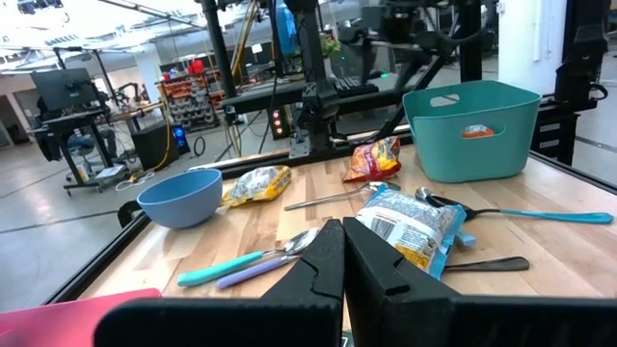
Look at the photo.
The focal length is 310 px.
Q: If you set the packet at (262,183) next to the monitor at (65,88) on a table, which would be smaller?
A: packet
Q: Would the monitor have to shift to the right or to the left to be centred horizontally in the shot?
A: right
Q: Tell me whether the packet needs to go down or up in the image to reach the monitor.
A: up
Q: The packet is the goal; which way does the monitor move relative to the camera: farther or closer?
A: closer
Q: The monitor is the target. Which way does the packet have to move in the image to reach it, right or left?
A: left
